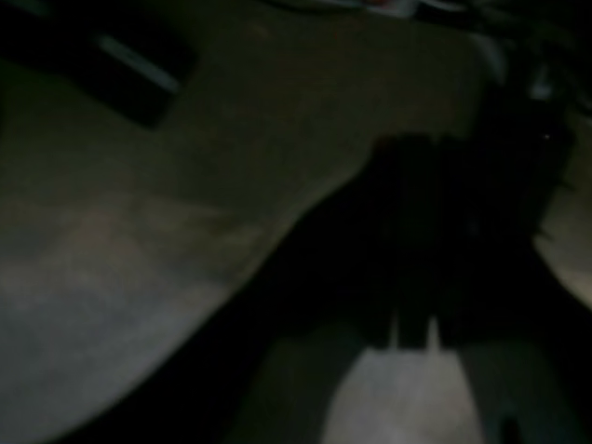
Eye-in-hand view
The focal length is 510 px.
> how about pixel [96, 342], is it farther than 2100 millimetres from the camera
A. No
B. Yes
A. No
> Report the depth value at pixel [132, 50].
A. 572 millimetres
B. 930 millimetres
A. 572 millimetres
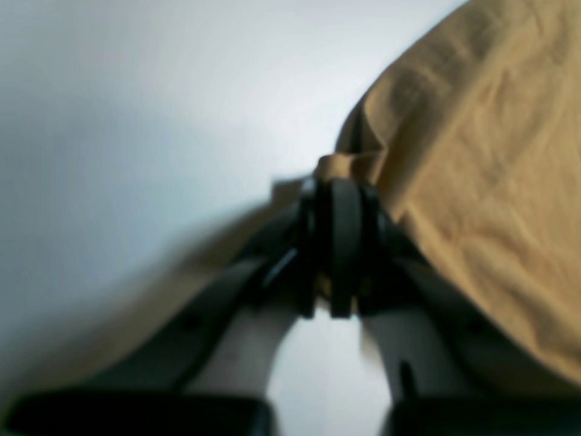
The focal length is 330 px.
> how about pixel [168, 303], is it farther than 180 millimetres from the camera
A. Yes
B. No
B. No
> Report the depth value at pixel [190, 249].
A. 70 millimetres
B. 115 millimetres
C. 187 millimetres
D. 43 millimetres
B. 115 millimetres
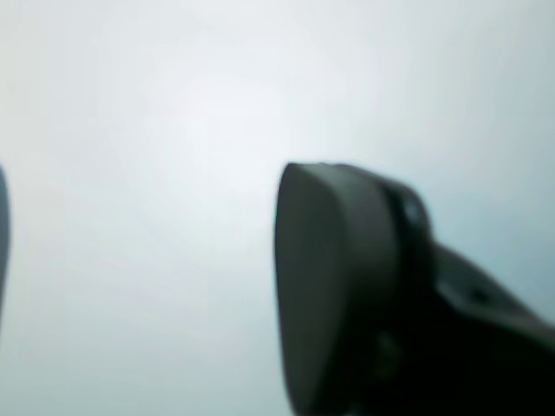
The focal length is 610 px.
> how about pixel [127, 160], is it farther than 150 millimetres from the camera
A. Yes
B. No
A. Yes
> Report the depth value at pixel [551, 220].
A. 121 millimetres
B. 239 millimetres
B. 239 millimetres
